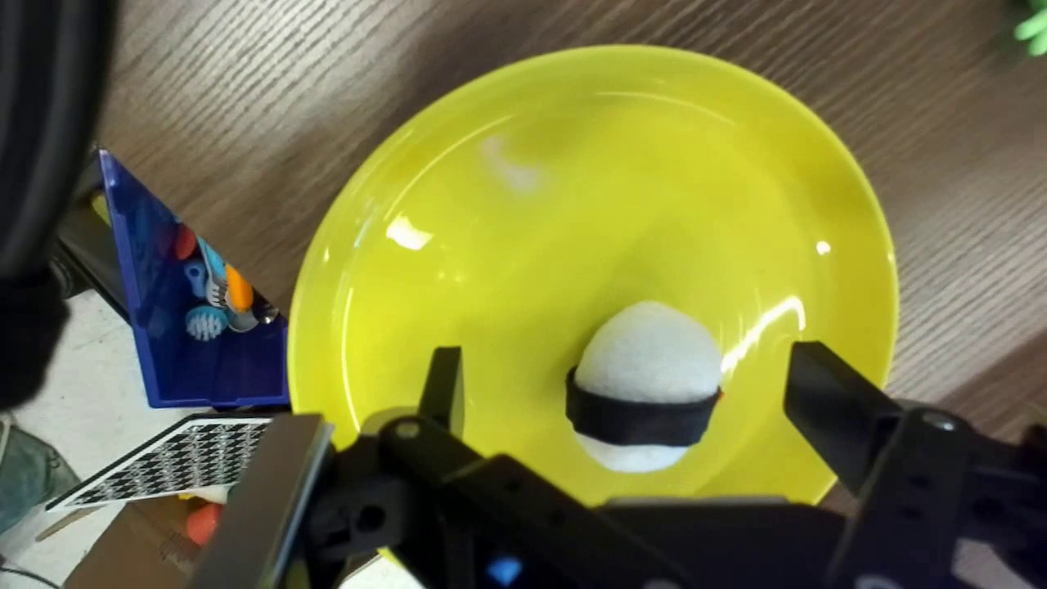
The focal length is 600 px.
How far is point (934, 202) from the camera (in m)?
0.201
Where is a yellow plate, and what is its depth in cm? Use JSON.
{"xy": [616, 177], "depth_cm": 17.7}
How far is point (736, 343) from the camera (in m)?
0.202
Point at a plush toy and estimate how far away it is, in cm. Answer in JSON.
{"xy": [644, 377], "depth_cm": 16.5}
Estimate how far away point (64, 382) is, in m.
0.838
